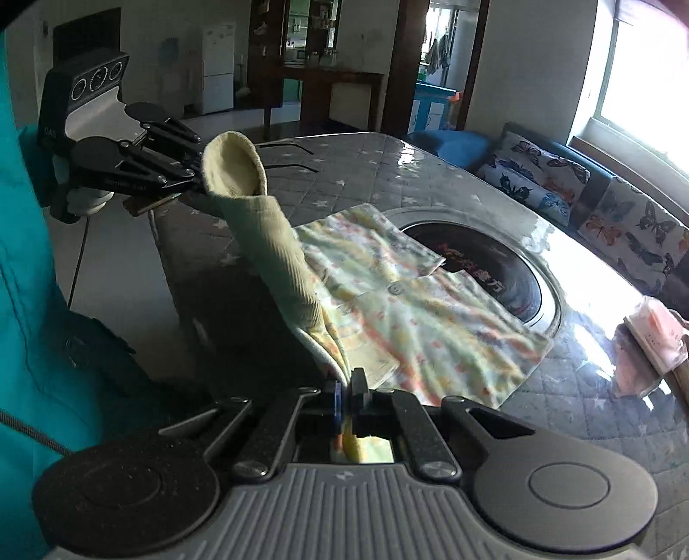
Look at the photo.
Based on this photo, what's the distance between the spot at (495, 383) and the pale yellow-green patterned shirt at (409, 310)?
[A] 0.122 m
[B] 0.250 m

A

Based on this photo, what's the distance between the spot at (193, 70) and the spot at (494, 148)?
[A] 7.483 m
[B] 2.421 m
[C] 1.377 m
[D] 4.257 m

D

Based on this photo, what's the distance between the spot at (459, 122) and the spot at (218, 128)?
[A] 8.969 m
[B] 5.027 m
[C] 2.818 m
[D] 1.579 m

C

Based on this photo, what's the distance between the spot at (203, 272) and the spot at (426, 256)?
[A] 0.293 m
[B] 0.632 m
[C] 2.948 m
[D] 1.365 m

A

